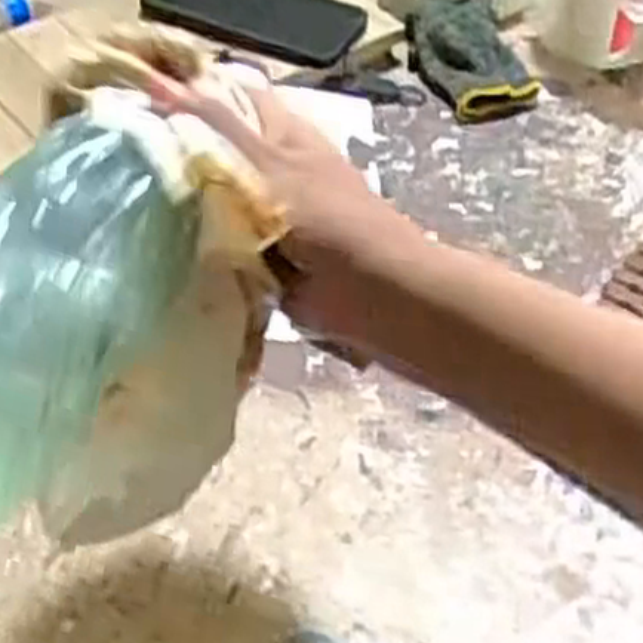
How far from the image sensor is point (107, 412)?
49.7cm

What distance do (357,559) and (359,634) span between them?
0.141ft

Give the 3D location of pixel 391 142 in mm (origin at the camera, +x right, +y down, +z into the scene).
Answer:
(53, -135, 891)

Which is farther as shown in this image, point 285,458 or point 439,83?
point 439,83

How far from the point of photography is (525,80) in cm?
92.3

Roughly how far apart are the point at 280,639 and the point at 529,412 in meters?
0.188

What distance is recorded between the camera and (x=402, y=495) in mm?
643

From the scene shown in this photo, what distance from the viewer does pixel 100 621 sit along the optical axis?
58.7cm

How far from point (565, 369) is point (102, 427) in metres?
0.189

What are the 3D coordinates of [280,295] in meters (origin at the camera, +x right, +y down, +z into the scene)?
(-0.016, -0.011, 0.478)

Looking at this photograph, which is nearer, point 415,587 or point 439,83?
point 415,587

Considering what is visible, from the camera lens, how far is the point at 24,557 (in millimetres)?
606

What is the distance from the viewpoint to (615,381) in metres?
0.445

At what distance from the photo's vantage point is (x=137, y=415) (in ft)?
1.611

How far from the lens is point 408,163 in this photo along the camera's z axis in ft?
2.876

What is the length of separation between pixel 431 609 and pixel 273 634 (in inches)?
3.05

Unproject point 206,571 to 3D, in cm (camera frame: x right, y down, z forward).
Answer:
(-5.7, 12.4, 60.6)

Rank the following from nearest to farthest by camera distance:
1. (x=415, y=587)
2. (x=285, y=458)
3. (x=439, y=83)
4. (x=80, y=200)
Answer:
(x=80, y=200) → (x=415, y=587) → (x=285, y=458) → (x=439, y=83)

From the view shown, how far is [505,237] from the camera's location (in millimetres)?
806

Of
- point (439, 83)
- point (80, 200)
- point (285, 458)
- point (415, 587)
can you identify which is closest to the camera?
point (80, 200)

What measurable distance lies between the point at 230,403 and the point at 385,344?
67 mm

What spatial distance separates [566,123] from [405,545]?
1.381 feet
